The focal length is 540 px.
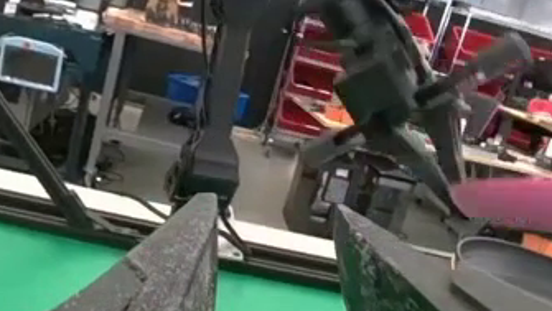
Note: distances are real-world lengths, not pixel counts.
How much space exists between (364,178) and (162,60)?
173.9 centimetres

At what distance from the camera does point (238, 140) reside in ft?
14.397

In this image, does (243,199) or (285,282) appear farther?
(243,199)

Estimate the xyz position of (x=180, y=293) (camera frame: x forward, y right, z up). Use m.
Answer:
(0.066, -0.012, -0.017)

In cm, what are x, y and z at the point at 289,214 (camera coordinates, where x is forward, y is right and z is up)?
(319.0, 6.5, -34.2)

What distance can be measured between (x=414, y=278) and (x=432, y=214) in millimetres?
4099

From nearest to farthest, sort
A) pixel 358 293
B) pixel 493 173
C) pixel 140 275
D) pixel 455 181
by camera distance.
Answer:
pixel 140 275 → pixel 358 293 → pixel 455 181 → pixel 493 173

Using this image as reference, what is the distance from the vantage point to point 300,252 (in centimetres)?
79.8

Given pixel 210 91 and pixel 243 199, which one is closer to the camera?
pixel 210 91

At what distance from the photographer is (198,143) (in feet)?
2.226

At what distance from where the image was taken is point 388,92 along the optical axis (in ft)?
1.298

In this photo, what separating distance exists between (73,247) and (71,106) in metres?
2.389

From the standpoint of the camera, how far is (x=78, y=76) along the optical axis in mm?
2473

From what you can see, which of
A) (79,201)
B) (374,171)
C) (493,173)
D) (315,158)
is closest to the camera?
(315,158)

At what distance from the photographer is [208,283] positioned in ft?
0.289

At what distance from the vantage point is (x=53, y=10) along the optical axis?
8.116 feet

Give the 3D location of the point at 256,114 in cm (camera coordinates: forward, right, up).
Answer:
(442.6, -17.8, 34.6)

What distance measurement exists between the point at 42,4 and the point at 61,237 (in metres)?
2.190

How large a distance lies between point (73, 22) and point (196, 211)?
2638 millimetres

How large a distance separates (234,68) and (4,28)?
208.7 centimetres

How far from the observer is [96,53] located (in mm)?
2456

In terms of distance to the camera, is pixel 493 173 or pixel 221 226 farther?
pixel 493 173

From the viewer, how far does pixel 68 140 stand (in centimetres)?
276.2
